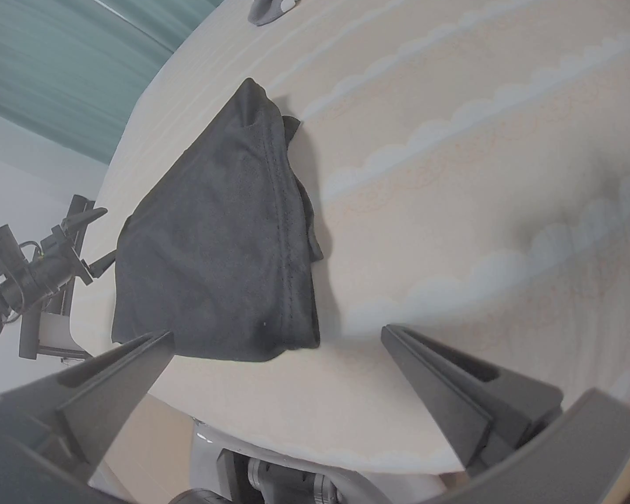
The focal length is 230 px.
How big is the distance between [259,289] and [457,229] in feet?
0.345

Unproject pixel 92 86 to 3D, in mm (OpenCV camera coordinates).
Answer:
(-1689, -1247, 927)

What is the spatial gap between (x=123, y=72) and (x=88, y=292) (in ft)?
5.534

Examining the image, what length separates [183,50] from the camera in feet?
2.106

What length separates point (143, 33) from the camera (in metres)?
0.763

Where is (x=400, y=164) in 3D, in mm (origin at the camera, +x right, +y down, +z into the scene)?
(47, -45, 115)

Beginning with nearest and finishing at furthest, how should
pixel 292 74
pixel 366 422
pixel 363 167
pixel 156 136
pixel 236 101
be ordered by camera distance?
pixel 366 422
pixel 363 167
pixel 236 101
pixel 292 74
pixel 156 136

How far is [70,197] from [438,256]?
2.870 metres

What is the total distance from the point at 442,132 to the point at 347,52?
119 millimetres

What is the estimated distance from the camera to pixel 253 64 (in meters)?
0.225

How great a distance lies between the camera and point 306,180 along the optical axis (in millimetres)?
145

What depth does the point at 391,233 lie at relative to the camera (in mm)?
111

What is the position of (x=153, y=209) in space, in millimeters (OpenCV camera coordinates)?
(-189, -46, 222)

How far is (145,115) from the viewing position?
0.572 meters

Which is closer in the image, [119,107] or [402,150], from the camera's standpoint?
[402,150]

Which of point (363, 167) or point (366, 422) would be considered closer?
point (366, 422)

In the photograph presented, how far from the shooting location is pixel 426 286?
0.322ft

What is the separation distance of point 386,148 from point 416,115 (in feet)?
0.089

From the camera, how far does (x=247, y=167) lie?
140 mm

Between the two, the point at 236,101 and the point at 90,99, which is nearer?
the point at 236,101

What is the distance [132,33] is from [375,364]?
1926 mm

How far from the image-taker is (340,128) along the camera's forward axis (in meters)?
0.139

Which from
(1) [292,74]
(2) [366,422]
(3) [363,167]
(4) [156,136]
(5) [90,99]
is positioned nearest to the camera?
(2) [366,422]
